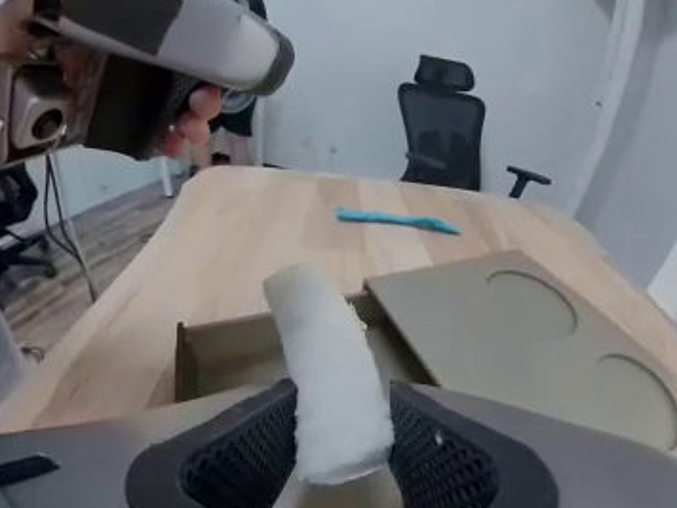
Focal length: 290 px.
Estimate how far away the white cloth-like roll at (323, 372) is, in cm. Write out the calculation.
Actual size ~ 3.3 cm
Edges: (291, 379), (375, 363)
Size in pixels = sqrt((375 - 291)**2 + (379 - 363)**2) = 86 px
Depth = focal length * actual size / size in pixels = 290 * 3.3 / 86 = 11.1 cm
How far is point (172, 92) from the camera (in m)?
0.108
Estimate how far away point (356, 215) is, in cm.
39.0
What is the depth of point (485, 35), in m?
1.413
